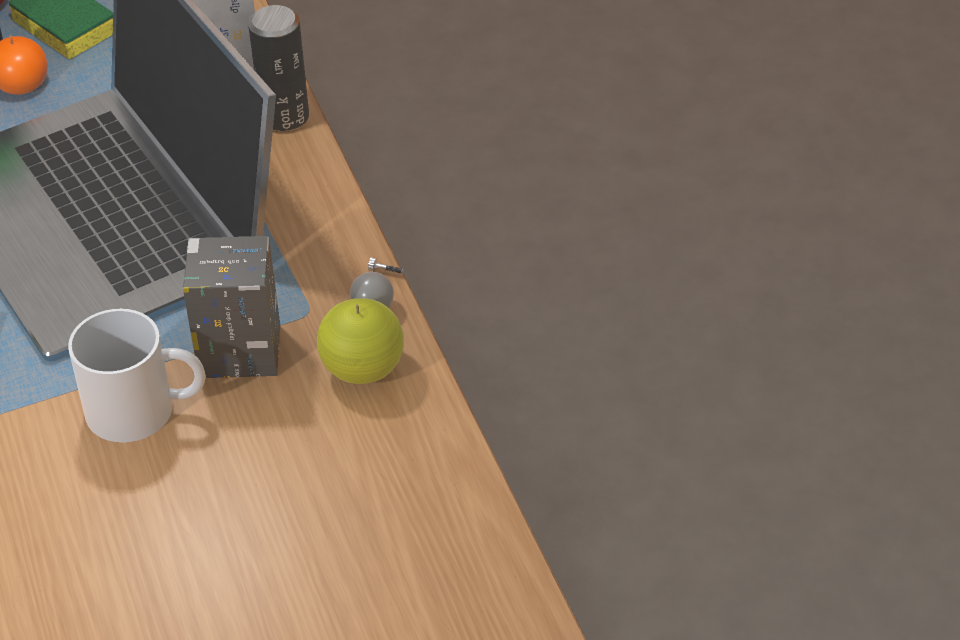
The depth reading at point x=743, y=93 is 3.52 m.
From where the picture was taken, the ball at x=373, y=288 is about 1.90 m away.
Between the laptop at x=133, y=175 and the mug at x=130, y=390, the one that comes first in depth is the mug.
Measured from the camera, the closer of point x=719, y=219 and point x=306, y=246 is point x=306, y=246.
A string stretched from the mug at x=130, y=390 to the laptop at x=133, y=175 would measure 0.36 m.
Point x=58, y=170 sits 2.07 m from the camera.
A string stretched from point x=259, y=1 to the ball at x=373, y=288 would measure 0.54 m.
